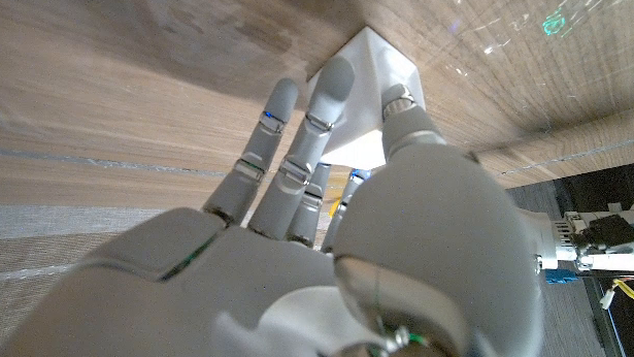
Input: Please report the distance between the lens and the spot at pixel <351, 57>. Report lengths in m. Number only.
Output: 0.123
Input: Estimate how far from the lens the box located at <372, 57> is. Report lengths in m. Number only.
Output: 0.116
Input: Tell me how far it is between the spot at pixel <203, 131> and the spot at pixel <545, 77>. Report lengths in m. Number only.
Output: 0.268
Input: Check: the spot at pixel <196, 112> nearer than 0.1 m to camera? Reply YES or NO.
Output: NO
Input: Identify the one closer to the camera: the spot at pixel <157, 14> or the spot at pixel <203, 131>.
Output: spot at pixel <157, 14>
Input: I'd like the distance from the camera to the spot at pixel <545, 77>. Report lengths in m. Number only.
Output: 0.172
Input: camera distance: the spot at pixel <198, 140> less than the spot at pixel <57, 66>? Reply YES or NO.
Output: NO
